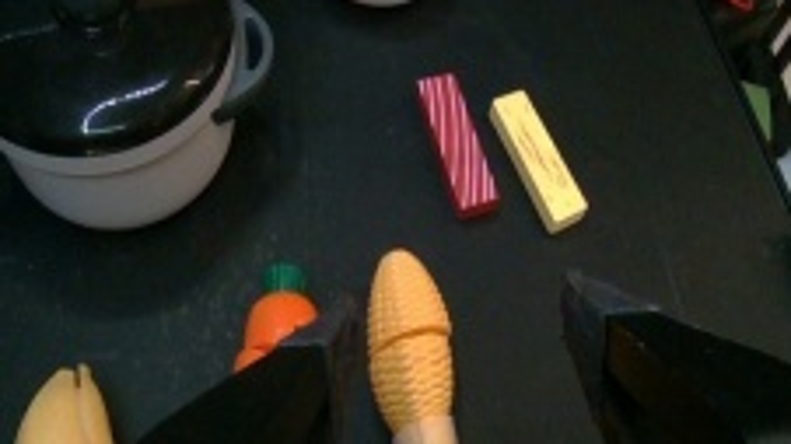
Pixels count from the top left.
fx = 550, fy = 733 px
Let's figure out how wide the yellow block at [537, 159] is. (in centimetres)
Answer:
around 2.9 cm
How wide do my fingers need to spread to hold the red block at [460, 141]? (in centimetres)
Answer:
around 2.7 cm
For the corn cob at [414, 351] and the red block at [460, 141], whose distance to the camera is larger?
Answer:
the red block
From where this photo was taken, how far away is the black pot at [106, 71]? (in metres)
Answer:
around 0.224 m
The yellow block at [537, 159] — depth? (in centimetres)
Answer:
around 33.2 cm
